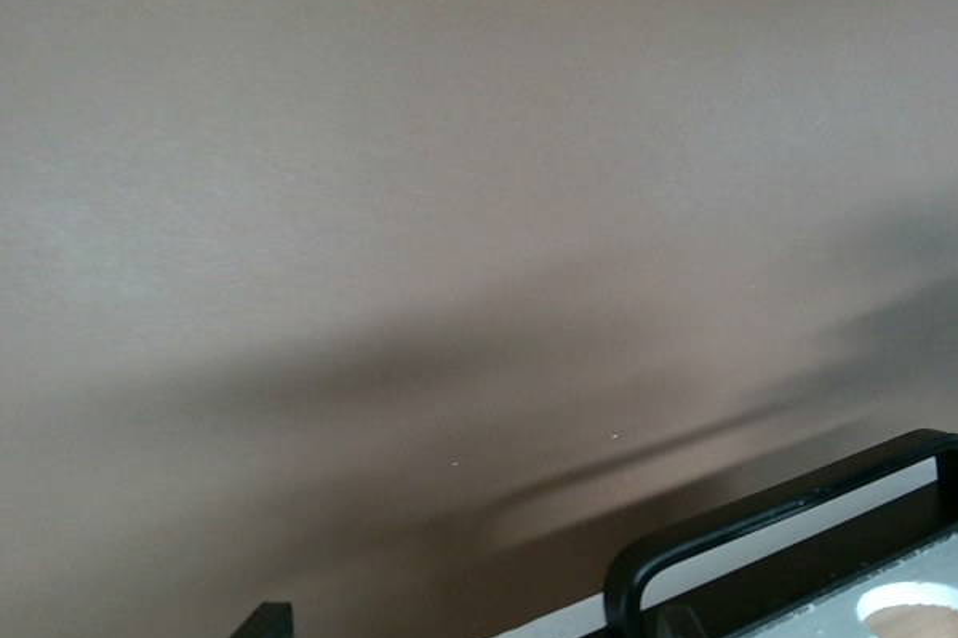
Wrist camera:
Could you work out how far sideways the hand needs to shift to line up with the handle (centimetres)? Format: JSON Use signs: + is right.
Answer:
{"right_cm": 6.6}
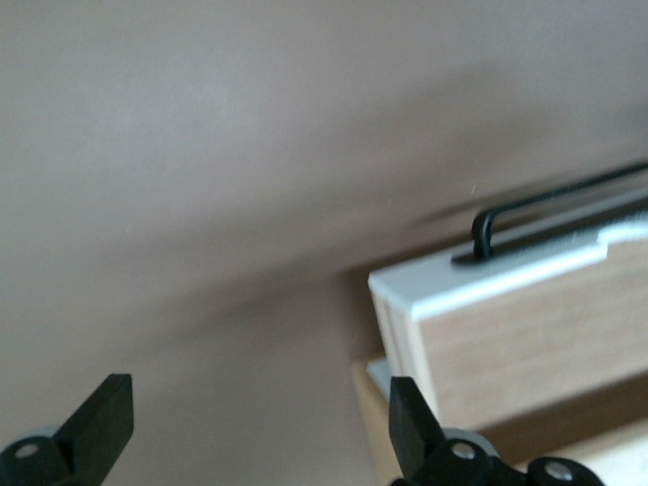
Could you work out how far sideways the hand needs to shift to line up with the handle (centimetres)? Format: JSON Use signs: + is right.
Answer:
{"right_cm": 15.1}
